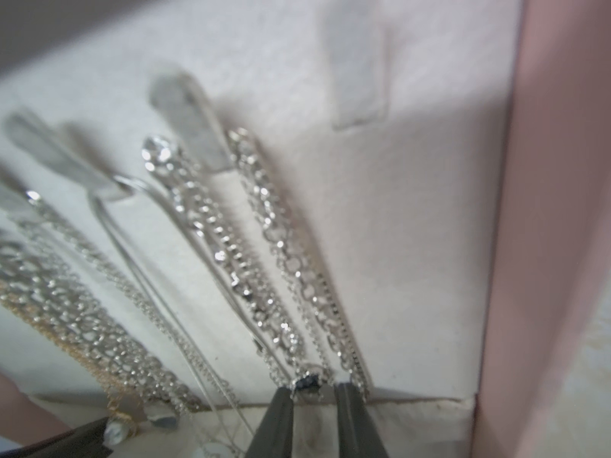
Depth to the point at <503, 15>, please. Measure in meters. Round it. The point at <503, 15> appears at a camera distance of 0.04 meters.
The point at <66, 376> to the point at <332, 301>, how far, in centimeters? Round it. The point at <66, 376> and the point at <332, 301> are 13 centimeters apart.
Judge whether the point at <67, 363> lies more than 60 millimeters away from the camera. yes
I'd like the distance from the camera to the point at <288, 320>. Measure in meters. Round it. The estimated depth of the point at <288, 320> from the camera is 0.07 meters.
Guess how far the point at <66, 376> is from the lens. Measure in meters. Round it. The point at <66, 376> has a depth from the camera of 0.12 meters.
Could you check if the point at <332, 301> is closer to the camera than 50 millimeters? no
